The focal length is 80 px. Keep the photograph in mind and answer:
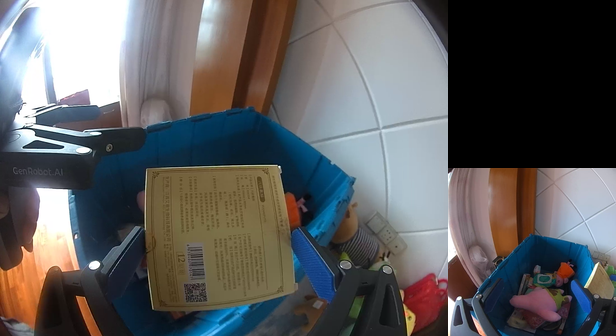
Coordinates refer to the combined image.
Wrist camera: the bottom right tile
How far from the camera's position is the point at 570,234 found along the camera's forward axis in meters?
0.664

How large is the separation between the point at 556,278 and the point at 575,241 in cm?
40.4

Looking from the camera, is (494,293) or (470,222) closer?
(494,293)

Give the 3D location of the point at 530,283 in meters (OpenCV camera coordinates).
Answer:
(-0.010, 0.210, 0.511)

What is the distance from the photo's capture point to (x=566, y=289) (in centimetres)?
49.3

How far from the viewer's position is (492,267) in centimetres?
118.1

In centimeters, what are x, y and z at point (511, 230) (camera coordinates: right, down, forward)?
(-17.2, -18.2, 65.3)

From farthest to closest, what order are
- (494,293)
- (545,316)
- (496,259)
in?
(496,259), (545,316), (494,293)

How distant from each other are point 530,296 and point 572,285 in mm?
266

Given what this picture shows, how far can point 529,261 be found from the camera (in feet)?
1.820

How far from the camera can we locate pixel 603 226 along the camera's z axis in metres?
0.495

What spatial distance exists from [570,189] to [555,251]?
0.533 meters

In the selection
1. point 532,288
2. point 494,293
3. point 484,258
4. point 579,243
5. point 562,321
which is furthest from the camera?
point 484,258

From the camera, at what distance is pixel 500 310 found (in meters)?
0.274

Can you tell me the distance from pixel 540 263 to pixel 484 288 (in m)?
0.500

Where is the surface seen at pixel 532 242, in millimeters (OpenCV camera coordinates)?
(2, -63, 562)

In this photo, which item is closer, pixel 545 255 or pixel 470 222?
pixel 545 255

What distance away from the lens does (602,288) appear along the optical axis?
0.105m

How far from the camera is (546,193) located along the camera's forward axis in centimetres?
53.5

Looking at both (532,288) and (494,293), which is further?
(532,288)

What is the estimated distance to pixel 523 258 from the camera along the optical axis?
45.9 centimetres

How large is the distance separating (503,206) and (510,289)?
1.966 ft

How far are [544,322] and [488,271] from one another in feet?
3.840
